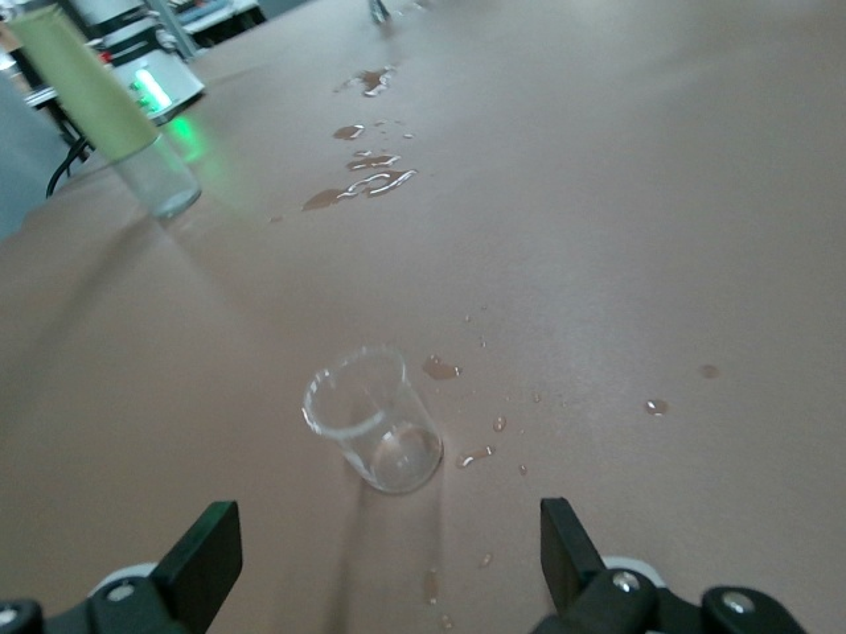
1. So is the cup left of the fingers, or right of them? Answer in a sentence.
For the cup, it's left.
